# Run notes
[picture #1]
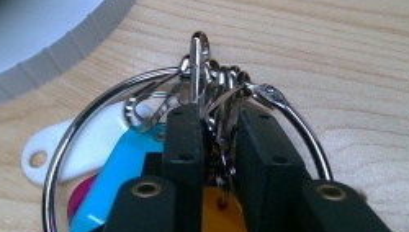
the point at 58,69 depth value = 5.2 in.
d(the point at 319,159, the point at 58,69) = 3.9 in.
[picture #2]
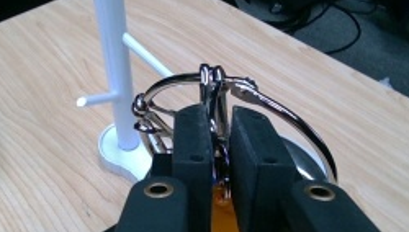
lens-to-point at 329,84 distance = 17.0 in.
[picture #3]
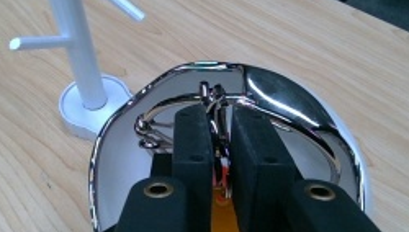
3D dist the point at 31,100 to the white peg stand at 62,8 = 4.9 in.
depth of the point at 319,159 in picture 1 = 4.4 in.
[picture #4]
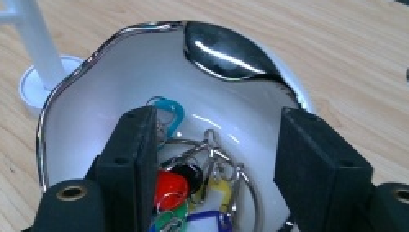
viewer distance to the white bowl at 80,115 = 7.5 in.
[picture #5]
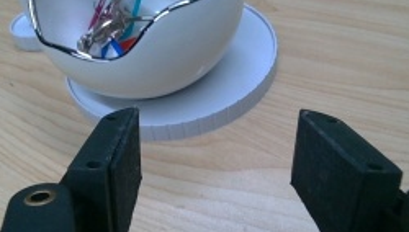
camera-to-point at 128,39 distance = 10.1 in.
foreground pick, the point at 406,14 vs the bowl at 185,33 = The bowl at 185,33.
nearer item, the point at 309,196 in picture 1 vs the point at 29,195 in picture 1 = The point at 309,196 in picture 1.
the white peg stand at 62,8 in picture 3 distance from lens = 8.3 in.
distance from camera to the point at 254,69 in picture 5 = 10.1 in.
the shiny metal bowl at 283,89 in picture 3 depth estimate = 6.2 in.
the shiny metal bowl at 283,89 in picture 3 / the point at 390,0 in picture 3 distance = 62.9 in.
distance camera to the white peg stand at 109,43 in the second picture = 9.8 in.
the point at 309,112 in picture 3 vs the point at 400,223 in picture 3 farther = The point at 400,223 in picture 3.
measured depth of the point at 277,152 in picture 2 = 3.2 in.
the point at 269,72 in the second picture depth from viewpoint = 17.4 in.
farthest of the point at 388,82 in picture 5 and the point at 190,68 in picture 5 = The point at 388,82 in picture 5.
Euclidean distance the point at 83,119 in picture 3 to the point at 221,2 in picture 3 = 8.3 in.
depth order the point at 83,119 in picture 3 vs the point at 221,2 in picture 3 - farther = The point at 221,2 in picture 3.
